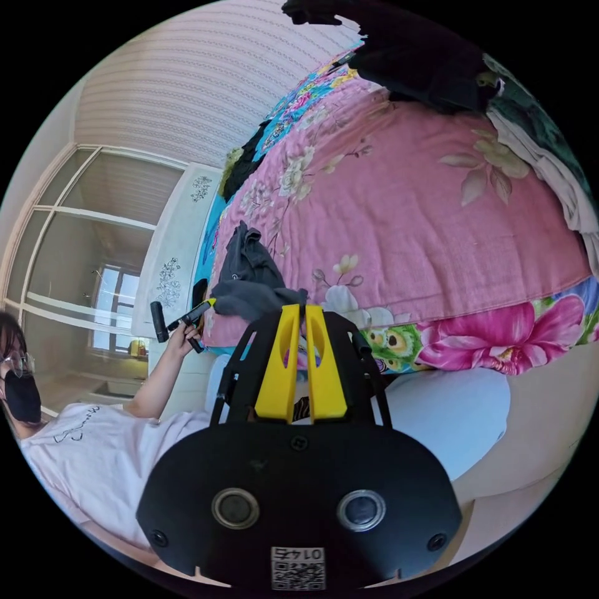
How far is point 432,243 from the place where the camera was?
6.20 inches

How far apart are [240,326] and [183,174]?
2115mm

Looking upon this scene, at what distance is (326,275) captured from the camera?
27.5cm

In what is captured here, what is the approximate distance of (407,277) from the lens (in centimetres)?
18.1

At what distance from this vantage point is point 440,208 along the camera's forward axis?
0.484ft

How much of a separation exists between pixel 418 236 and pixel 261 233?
1.492 ft

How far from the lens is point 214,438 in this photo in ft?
0.140

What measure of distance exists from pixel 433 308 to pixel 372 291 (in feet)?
0.261

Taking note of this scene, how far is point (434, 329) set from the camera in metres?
0.165

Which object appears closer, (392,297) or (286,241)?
(392,297)

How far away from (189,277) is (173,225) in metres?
0.559

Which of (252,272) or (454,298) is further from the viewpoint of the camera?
(252,272)

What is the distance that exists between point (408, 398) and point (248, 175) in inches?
46.84

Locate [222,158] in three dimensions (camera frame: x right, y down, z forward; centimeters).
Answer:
(-92.8, -173.7, 150.9)

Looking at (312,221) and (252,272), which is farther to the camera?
(252,272)

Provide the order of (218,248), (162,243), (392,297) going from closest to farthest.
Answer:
(392,297), (218,248), (162,243)

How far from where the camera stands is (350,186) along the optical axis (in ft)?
0.833

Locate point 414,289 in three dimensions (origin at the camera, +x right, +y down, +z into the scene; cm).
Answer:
(13.0, -2.0, 17.6)

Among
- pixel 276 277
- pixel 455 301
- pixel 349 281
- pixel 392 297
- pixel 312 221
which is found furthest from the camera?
pixel 276 277

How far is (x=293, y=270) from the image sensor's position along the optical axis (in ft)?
1.152

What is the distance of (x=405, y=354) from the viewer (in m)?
0.186

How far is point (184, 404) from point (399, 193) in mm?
1973

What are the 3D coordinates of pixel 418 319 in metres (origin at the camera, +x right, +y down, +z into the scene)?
(0.139, 0.016, 0.178)
